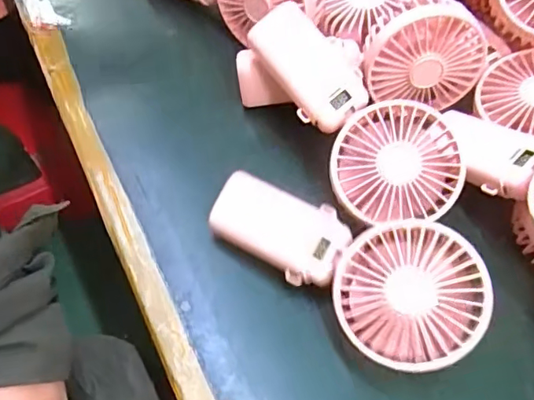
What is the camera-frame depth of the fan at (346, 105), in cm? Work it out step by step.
Edges: (293, 4), (417, 219)
Actual size parallel to the image plane ≈ 17.3 cm
Apparent size = √((417 - 293)² + (219 - 4)²) = 248 px
Focal length ≈ 530 px
Depth = focal length · actual size / apparent size = 530 · 17.3 / 248 = 37.0 cm
